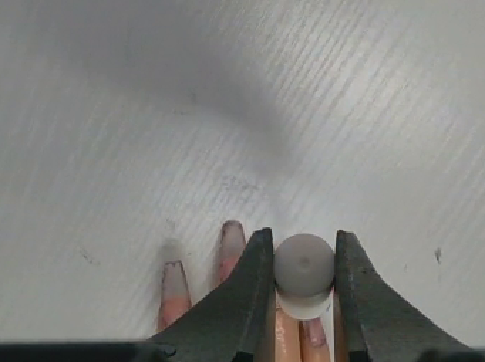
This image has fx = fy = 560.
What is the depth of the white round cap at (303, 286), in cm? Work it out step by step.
Physical size ≈ 2.2 cm
Edges: (303, 234), (303, 318)
Size in the image = 318 - 234 = 84 px
Distance = focal length · physical size / size in the image = 560 · 2.2 / 84 = 14.7 cm
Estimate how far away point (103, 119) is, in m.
0.17
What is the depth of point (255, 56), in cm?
17.0
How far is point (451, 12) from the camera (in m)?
0.18
